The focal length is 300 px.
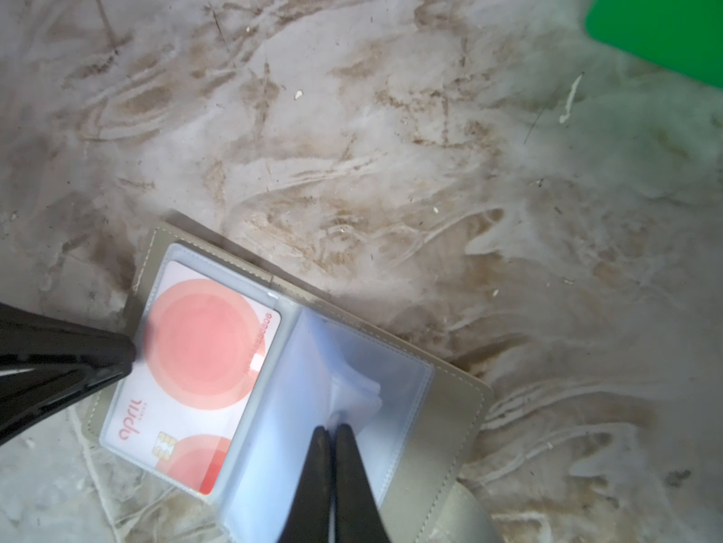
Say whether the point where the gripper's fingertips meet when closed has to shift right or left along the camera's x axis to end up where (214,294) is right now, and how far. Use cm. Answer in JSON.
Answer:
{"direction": "left", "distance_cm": 5.6}

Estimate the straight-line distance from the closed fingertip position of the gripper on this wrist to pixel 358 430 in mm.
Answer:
13

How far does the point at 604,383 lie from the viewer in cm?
13.1

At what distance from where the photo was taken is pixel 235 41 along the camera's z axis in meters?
0.13

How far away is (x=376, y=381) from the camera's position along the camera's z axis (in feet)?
0.43

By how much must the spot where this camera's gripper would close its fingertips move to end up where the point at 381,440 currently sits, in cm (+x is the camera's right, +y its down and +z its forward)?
(1.8, 1.9, 3.9)

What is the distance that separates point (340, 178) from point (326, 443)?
9.5 cm

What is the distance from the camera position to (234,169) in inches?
5.23

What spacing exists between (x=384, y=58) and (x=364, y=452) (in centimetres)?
15.8

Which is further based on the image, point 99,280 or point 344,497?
point 99,280

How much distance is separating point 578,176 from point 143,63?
196 mm

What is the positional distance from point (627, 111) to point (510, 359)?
101 mm

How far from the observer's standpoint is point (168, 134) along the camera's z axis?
0.13 m

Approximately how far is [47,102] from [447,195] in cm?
19.5

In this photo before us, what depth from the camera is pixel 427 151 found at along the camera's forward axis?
0.428ft

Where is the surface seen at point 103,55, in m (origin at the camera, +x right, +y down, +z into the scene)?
(-0.123, -0.096, 0.133)

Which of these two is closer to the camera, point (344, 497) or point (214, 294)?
point (344, 497)

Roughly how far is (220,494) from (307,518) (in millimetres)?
105

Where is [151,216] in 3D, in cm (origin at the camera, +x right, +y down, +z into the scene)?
(-10.0, -2.5, 13.5)

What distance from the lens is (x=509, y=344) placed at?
0.13 m

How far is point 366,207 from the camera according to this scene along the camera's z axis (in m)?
0.13

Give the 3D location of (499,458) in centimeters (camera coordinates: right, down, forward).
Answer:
(5.7, 7.3, 13.3)

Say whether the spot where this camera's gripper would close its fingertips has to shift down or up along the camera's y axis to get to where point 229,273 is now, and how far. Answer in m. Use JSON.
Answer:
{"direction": "up", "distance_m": 0.049}

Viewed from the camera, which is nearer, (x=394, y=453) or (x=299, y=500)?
(x=299, y=500)

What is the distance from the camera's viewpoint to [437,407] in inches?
5.24
